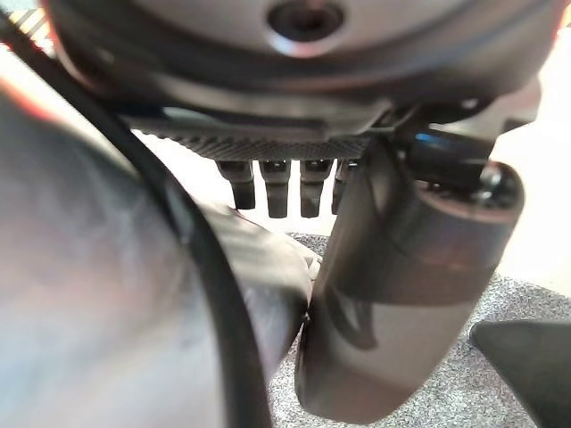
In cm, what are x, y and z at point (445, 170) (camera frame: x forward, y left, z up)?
(5.9, -3.2, 1.3)

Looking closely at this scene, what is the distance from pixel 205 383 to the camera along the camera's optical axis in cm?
6.0

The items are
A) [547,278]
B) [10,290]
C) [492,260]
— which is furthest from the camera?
[547,278]

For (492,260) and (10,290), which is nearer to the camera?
(10,290)

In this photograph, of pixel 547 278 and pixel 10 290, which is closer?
pixel 10 290

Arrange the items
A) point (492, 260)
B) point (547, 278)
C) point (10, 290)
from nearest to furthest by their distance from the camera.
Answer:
point (10, 290)
point (492, 260)
point (547, 278)

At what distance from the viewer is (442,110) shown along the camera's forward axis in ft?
0.182

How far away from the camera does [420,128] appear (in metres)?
0.058

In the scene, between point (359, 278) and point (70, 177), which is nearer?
point (70, 177)

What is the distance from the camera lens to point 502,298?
0.465m

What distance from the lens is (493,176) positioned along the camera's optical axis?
0.203 ft

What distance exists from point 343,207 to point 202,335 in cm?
5.0

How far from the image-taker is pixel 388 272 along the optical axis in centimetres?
6.7

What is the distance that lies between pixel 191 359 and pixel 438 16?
0.076 meters

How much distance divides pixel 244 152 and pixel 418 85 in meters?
0.051

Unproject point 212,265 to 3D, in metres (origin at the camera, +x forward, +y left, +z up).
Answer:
(0.065, 0.021, -0.009)

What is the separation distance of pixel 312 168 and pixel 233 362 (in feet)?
0.286

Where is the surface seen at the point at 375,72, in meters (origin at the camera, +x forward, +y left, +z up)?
(0.048, -0.013, 0.028)

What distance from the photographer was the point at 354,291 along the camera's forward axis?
76mm

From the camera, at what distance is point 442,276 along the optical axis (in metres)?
0.064

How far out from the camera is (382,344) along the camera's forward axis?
79 mm
